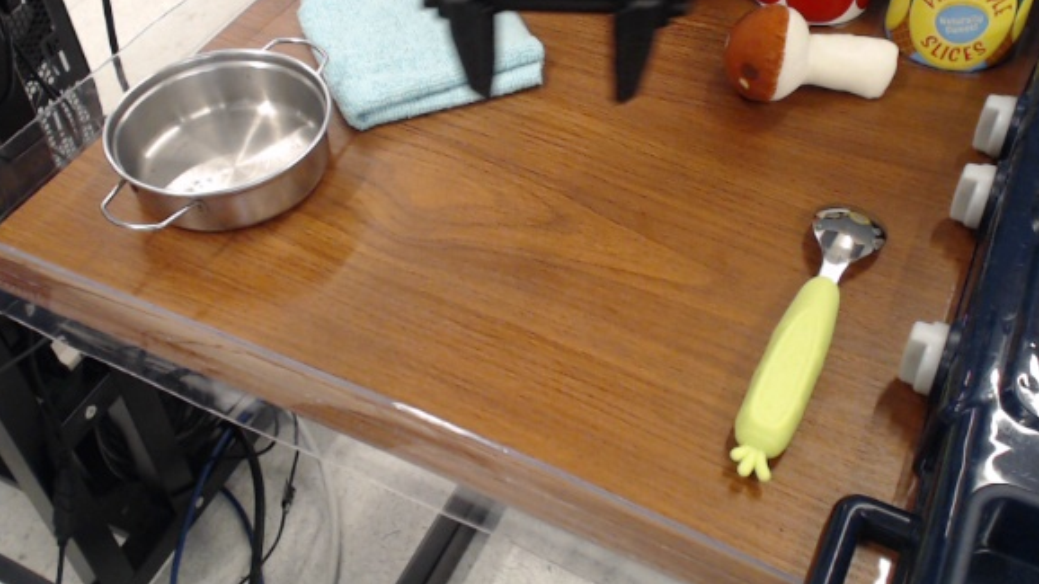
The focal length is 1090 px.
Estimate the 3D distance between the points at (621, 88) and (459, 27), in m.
0.067
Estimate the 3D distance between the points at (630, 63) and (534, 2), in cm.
4.3
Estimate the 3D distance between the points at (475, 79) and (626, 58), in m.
0.060
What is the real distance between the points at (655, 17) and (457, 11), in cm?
7.2
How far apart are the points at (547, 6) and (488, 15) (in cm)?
2.5
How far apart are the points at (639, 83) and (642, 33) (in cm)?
2.6
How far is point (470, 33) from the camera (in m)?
0.408
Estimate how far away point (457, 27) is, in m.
0.406
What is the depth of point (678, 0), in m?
0.403
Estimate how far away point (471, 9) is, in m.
0.399
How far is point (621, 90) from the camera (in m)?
0.427
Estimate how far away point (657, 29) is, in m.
0.403
